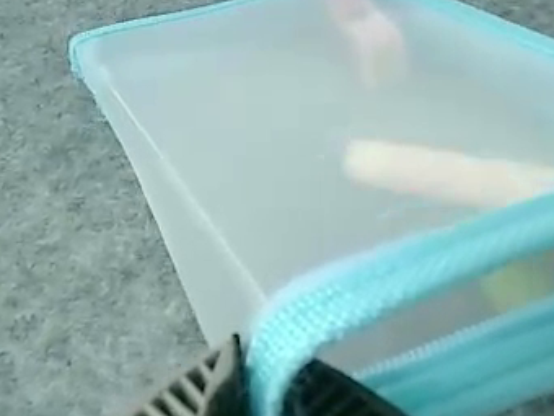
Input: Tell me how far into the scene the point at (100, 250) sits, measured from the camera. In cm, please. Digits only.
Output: 24.3
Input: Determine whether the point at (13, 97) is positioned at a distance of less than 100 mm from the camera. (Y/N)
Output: N
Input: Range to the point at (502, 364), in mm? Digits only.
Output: 139
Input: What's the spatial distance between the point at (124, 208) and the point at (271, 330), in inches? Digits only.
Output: 5.7
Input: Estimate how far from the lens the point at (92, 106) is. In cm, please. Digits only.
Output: 28.2
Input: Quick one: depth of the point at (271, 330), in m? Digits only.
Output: 0.119
